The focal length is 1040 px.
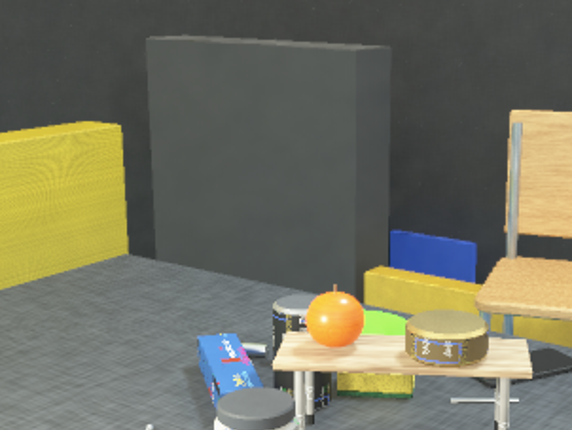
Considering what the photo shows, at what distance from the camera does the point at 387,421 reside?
113.3cm

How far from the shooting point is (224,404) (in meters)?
0.942

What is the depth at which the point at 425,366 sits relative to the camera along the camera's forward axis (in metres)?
1.013

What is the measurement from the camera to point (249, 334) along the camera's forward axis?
1424 mm

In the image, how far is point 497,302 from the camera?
233.3 centimetres

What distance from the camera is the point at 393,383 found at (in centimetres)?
119.1

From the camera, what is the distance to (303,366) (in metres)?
1.028

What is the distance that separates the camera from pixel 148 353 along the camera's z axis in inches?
53.55

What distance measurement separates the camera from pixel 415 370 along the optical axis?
101.1 centimetres
